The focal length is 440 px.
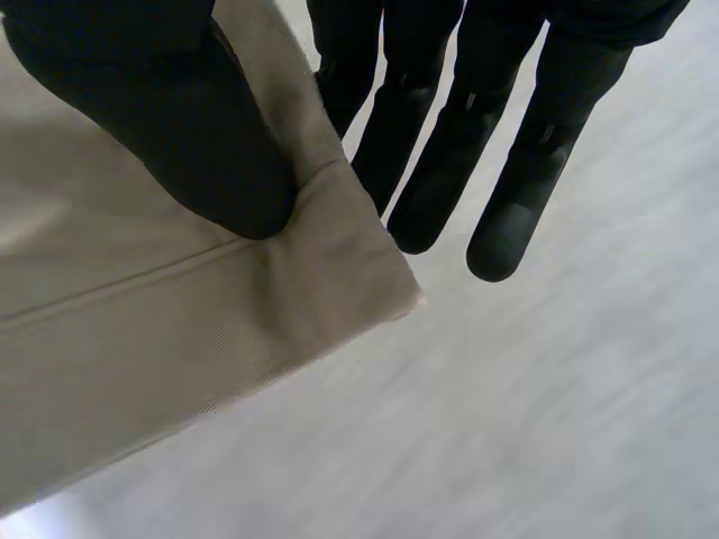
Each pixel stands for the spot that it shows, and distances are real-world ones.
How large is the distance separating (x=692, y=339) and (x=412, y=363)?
349 millimetres

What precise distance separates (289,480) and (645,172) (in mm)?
563

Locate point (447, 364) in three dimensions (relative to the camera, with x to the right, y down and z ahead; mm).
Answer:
(107, 115, 514)

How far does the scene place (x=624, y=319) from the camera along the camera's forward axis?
0.535 metres

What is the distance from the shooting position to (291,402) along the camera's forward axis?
1.613ft

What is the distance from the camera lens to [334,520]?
0.486 meters

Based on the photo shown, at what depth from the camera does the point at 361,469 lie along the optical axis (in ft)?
1.625

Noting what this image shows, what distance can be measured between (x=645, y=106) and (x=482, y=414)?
0.440m

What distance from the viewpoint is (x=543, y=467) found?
0.515 meters

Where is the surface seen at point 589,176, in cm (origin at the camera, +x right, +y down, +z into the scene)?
(29.1, -11.1, 54.7)

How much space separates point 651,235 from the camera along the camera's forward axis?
0.543 m

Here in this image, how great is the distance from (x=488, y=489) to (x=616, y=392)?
0.193m

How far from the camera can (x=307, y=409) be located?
493 mm

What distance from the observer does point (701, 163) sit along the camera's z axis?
55.2cm

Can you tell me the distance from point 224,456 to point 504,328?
13.63 inches

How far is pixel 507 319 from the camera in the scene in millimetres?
524

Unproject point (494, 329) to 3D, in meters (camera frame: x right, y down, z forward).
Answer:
(0.164, 0.075, 0.522)

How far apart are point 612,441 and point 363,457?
29.9cm
